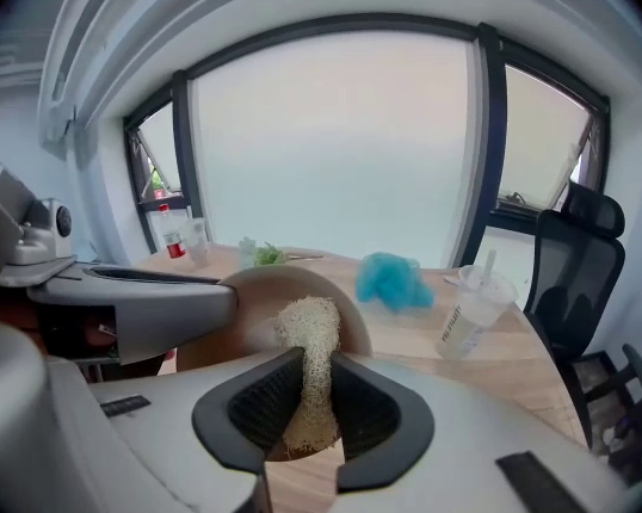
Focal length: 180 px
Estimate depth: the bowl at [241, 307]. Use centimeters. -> Approximately 12.6cm.
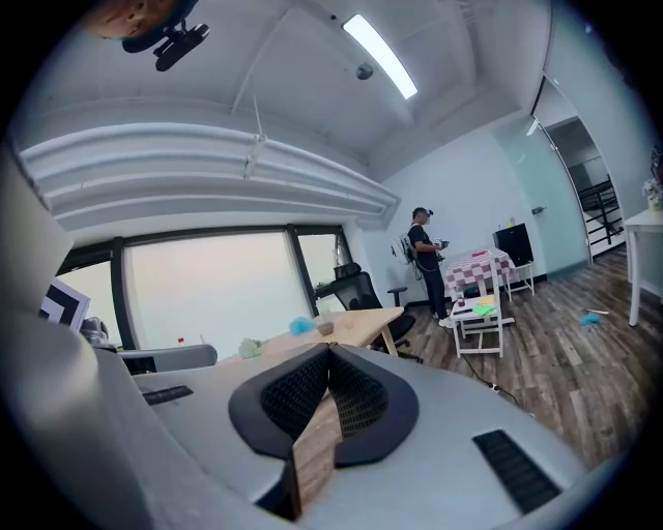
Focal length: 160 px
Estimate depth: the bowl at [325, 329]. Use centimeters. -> Approximately 82.4cm.
